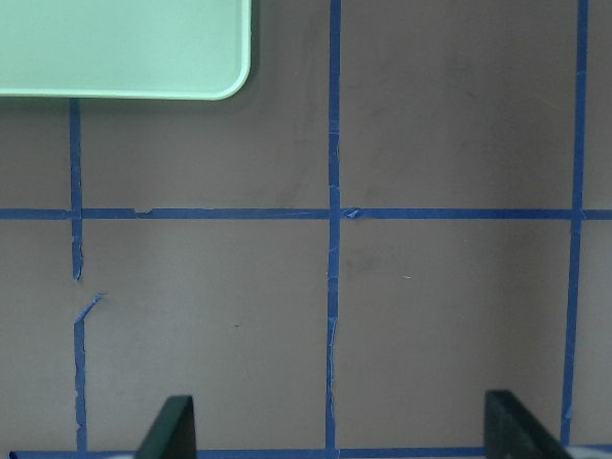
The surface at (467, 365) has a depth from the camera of 0.472 m.
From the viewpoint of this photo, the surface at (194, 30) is 0.438 m away.
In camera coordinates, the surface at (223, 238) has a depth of 0.454 m.
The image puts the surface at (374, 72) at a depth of 0.450 m.
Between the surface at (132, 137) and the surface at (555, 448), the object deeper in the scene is the surface at (132, 137).
